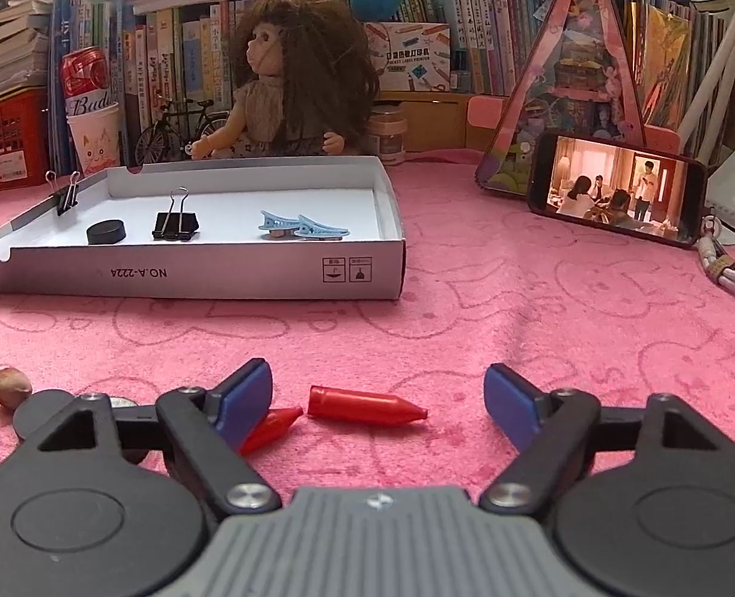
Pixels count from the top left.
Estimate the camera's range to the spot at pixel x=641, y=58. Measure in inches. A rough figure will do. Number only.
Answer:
20
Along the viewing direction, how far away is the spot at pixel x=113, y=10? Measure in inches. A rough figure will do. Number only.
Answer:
19
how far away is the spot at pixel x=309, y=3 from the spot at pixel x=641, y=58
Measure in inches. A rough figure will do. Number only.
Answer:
19
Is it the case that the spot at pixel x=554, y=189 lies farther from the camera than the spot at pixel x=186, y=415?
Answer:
Yep.
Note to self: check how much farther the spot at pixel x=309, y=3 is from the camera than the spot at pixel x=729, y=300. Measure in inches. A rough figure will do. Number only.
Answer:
7
